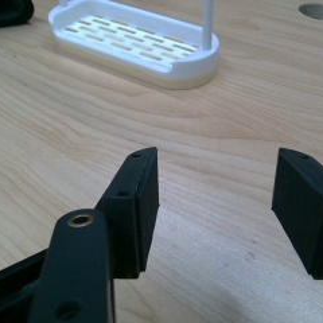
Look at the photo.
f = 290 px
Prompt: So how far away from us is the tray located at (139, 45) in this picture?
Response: 0.261 meters

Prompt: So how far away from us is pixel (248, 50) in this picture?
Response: 0.274 meters

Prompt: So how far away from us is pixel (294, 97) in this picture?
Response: 0.222 meters

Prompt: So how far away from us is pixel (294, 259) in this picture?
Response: 0.136 meters

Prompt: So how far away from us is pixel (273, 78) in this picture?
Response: 0.240 meters

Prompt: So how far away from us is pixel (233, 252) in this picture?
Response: 0.141 meters

